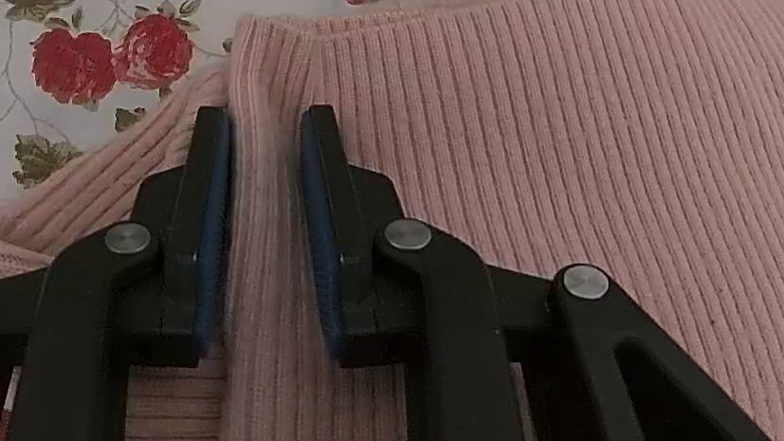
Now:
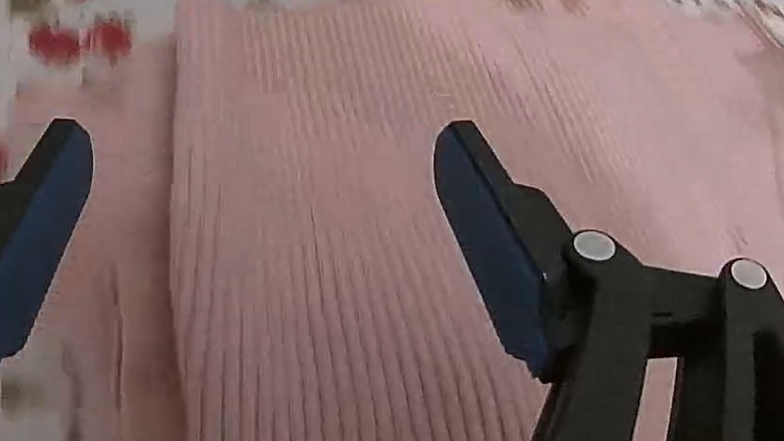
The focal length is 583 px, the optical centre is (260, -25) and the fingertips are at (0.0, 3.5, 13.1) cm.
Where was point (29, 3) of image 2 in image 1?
out of view
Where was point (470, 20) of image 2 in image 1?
out of view
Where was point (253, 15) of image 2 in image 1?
out of view
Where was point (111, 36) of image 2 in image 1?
[159, 40]
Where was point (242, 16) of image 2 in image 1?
[356, 2]
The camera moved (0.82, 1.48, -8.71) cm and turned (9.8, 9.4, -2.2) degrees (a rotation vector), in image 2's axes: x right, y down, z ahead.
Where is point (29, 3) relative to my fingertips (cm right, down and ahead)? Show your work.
Same point in image 1: out of view, so can't triangulate
Depth: about 22.7 cm
Right of the camera: about -9.5 cm
Down from the camera: about 1.2 cm
Offset = (right, down, depth) - fingertips = (-9.5, 1.2, 22.7) - (0.0, 3.5, 13.1) = (-9.5, -2.3, 9.6) cm
Between the fingers? no
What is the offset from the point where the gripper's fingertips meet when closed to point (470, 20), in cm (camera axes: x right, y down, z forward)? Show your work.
Same point in image 1: out of view, so can't triangulate
Depth: about 22.6 cm
Right of the camera: about 8.6 cm
Down from the camera: about 1.8 cm
Offset = (right, down, depth) - fingertips = (8.6, 1.8, 22.6) - (0.0, 3.5, 13.1) = (8.6, -1.7, 9.5) cm
Between the fingers? no
